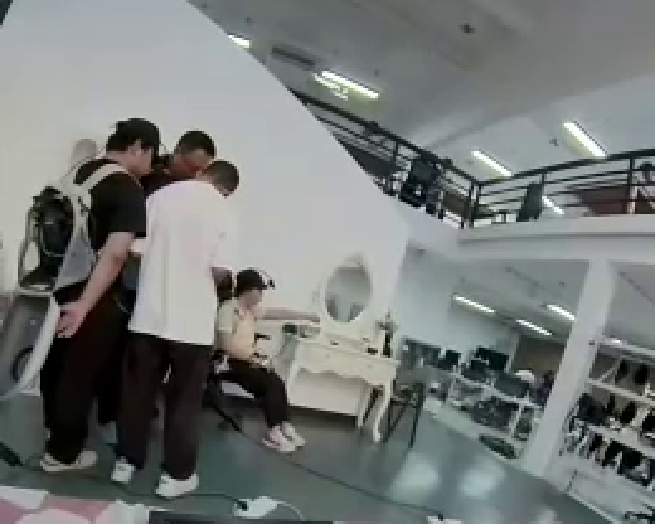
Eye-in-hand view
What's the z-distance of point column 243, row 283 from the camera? 2654 millimetres.
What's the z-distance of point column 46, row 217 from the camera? 1388 millimetres.
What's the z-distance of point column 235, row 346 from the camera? 2473 millimetres.
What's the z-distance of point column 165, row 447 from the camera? 1446 millimetres.
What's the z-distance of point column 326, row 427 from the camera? 3095 millimetres.
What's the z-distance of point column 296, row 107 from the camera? 3374 millimetres.
